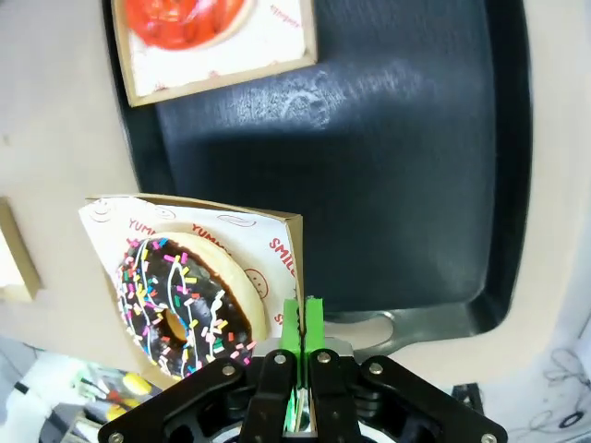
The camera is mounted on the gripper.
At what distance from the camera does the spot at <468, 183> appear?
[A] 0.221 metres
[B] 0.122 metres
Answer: [A]
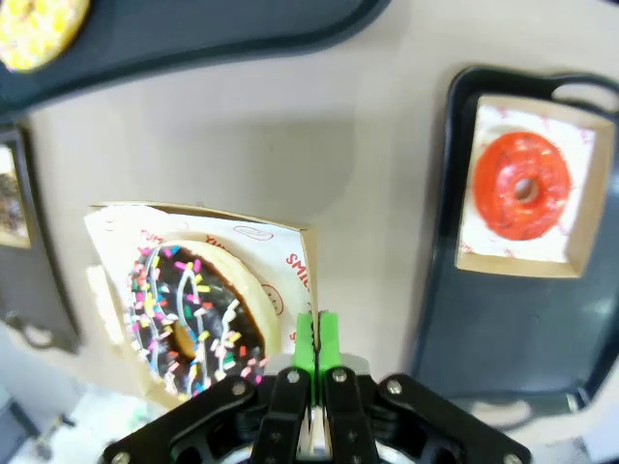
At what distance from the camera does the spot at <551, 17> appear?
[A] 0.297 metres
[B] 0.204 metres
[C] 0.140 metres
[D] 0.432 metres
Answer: [B]
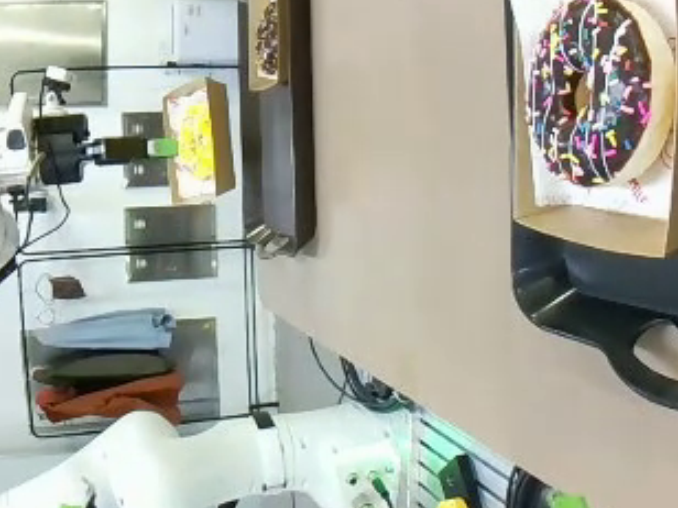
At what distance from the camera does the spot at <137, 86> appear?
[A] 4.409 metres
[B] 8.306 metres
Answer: [A]
